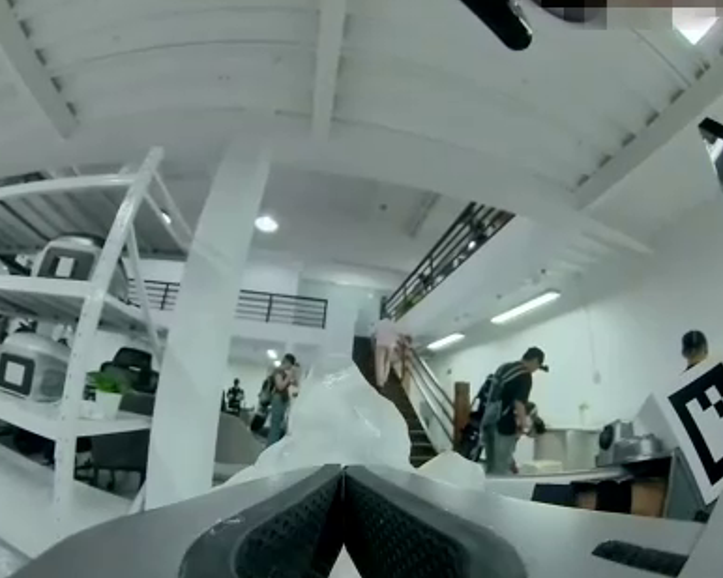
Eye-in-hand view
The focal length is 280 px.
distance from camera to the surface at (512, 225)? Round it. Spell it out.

two hundred seventy-one centimetres

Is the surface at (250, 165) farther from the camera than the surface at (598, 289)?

no

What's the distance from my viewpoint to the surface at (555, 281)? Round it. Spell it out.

three hundred thirty-five centimetres

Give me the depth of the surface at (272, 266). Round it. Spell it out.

seven hundred fourteen centimetres

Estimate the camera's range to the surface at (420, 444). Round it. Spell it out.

three hundred thirty-seven centimetres

